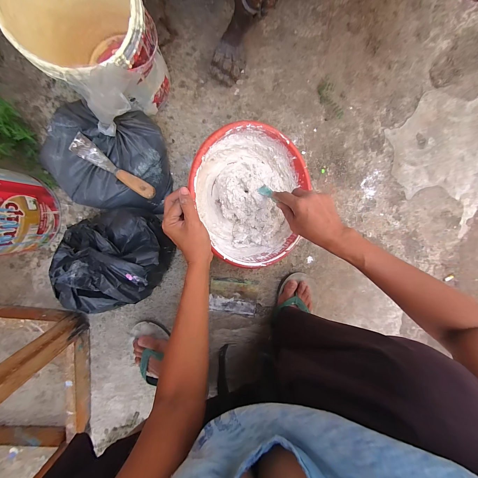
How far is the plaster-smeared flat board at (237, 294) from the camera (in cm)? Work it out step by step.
Edge pixels: (209, 296), (257, 296)
Real size ≈ 12.0 cm
Size in pixels = 257 − 209 = 48 px
Focal length ≈ 220 px
Depth = focal length × real size / size in pixels = 220 × 12.0 / 48 = 55.0 cm
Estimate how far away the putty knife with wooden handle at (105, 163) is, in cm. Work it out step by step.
Edge pixels: (73, 139), (152, 198)
Real size ≈ 18.6 cm
Size in pixels = √((152 − 73)² + (198 − 139)²) = 99 px
Depth = focal length × real size / size in pixels = 220 × 18.6 / 99 = 41.3 cm
